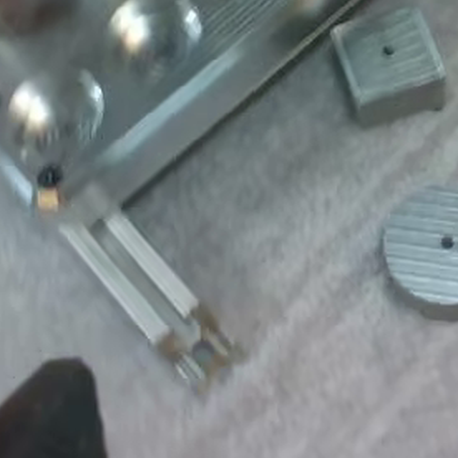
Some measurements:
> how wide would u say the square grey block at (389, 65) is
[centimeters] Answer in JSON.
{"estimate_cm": 4.2}
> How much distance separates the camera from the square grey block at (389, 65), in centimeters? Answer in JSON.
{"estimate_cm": 43.0}
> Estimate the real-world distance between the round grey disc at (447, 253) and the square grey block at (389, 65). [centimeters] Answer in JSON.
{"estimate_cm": 8.5}
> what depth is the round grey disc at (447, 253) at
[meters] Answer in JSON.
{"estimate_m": 0.394}
